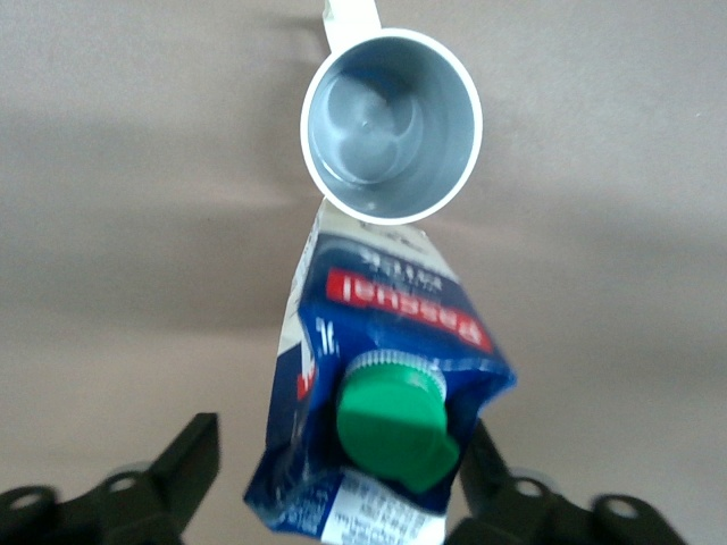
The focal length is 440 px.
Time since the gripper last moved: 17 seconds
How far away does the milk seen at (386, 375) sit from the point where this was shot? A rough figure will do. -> About 116 millimeters.
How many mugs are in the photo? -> There is one mug.
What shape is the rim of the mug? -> Round, like a circle.
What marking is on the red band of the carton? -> The red band has white lettering on it.
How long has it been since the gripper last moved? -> It has been 17 seconds since the gripper last moved.
